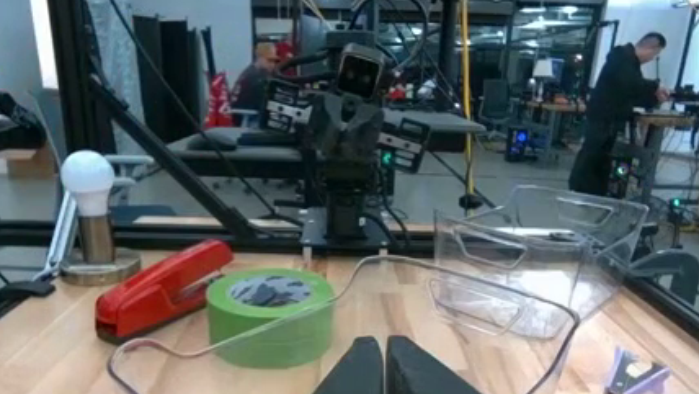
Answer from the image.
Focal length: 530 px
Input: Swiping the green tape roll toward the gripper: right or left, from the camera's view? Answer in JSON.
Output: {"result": "right"}
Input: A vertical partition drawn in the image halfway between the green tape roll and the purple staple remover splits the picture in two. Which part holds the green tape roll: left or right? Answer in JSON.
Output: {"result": "left"}
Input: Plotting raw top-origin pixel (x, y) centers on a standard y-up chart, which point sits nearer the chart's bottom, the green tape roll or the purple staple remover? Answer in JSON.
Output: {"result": "the green tape roll"}
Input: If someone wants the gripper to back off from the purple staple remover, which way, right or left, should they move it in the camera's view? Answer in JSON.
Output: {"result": "left"}
